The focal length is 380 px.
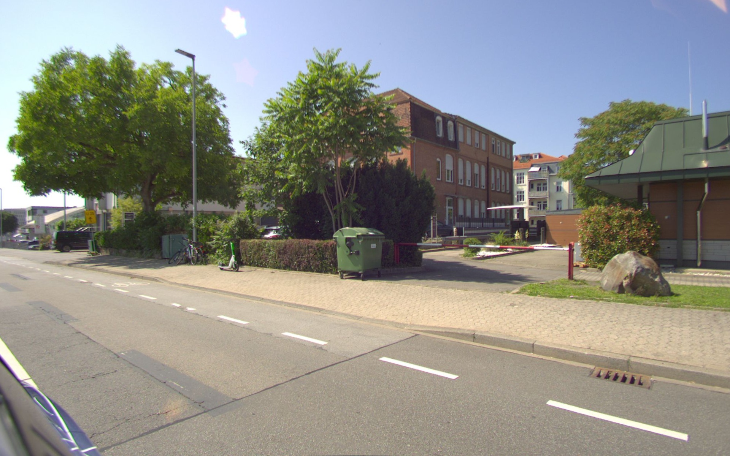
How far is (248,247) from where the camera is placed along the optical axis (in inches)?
567

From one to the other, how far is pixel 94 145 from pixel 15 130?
17.9 ft

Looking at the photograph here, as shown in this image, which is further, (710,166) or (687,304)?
(710,166)

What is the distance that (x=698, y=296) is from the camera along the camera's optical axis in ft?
22.3

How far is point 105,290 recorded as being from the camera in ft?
36.2

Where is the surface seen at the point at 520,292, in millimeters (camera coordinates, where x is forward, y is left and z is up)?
(7759, -3301, -1315)

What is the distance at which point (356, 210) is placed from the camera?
1244 cm

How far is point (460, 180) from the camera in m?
41.8

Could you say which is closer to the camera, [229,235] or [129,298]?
[129,298]

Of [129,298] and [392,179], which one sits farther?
[392,179]

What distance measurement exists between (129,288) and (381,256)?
298 inches

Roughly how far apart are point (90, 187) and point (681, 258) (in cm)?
2978

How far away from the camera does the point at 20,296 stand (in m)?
9.96

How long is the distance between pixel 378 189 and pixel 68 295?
952 centimetres

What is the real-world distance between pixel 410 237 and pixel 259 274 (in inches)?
219

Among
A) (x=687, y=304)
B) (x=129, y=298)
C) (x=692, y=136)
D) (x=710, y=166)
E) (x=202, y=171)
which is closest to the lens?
(x=687, y=304)

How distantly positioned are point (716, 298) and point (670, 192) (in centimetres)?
911

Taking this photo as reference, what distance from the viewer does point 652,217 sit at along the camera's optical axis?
1321 centimetres

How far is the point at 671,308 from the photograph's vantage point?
6.00 m

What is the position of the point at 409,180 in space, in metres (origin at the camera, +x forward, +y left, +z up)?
(13.85, -1.83, 1.64)

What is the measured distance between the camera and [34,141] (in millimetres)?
19799

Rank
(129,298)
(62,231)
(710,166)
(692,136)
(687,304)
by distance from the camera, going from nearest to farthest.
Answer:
(687,304) < (129,298) < (710,166) < (692,136) < (62,231)

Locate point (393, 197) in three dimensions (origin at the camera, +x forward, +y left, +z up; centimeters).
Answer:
(1479, -134, 110)
